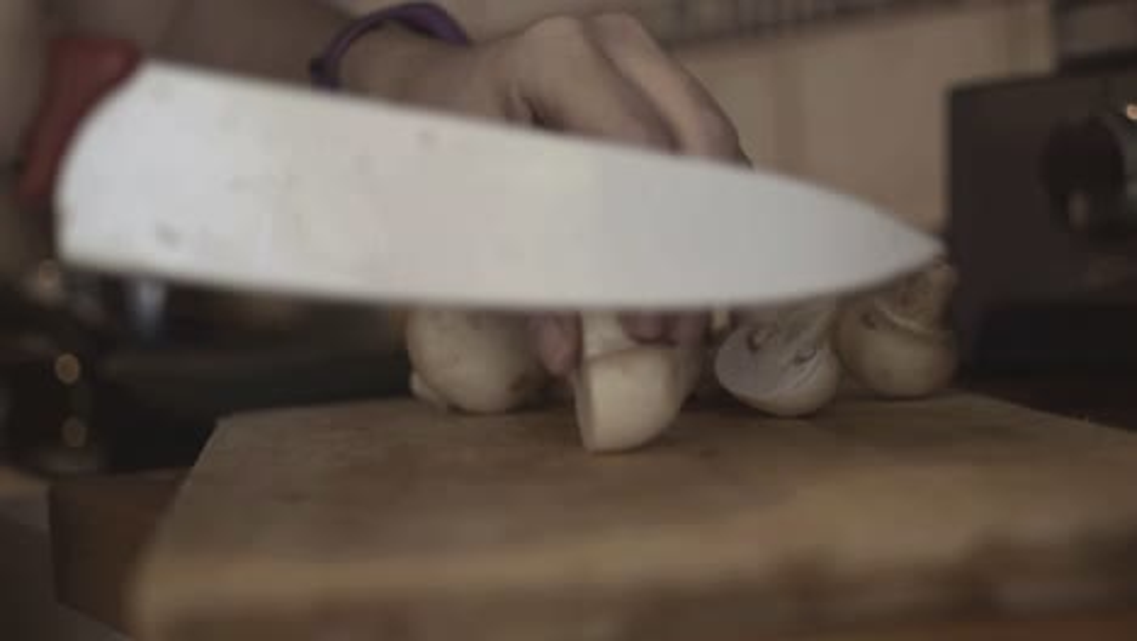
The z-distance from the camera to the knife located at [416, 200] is 597 millimetres.
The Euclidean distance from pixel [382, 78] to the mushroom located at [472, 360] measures 116 millimetres.
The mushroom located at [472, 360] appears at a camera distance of 755 millimetres.
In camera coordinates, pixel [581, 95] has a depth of 702 millimetres.
